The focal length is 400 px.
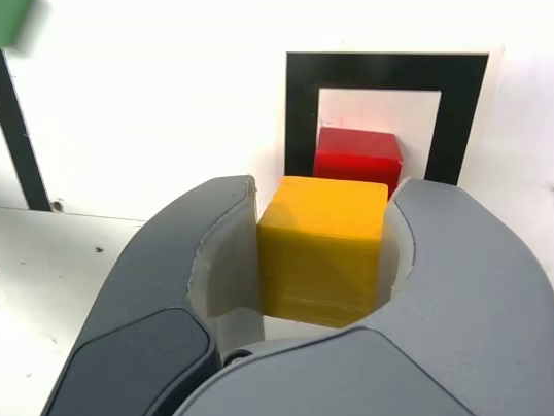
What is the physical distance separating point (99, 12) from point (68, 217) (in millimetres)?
143

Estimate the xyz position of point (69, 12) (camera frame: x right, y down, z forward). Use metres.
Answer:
(-0.115, -0.108, 0.216)

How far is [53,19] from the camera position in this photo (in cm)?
21.9

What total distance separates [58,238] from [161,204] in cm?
9.5

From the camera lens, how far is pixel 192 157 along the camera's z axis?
24.6cm

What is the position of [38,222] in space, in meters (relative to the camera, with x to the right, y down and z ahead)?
(-0.178, 0.011, 0.289)

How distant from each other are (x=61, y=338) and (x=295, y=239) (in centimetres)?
31.9

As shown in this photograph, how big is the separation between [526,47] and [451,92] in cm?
3.6

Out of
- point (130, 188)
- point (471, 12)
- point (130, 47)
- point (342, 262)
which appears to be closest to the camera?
point (342, 262)

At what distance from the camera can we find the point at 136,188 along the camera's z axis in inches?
10.33

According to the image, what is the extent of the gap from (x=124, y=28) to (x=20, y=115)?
0.097 metres

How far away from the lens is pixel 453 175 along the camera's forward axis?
9.00 inches

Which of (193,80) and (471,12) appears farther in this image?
(193,80)

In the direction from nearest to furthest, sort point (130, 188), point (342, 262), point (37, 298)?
point (342, 262) → point (130, 188) → point (37, 298)

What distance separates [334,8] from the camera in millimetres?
199

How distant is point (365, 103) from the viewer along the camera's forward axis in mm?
218

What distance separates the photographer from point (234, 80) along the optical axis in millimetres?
221

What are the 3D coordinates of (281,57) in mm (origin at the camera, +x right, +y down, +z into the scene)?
(2, -79, 212)

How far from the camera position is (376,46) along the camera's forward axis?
0.670 ft

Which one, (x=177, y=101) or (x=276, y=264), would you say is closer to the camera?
(x=276, y=264)

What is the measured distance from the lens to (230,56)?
21.6cm

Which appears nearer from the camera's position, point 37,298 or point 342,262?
point 342,262

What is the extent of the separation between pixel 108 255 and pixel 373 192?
22.2 cm
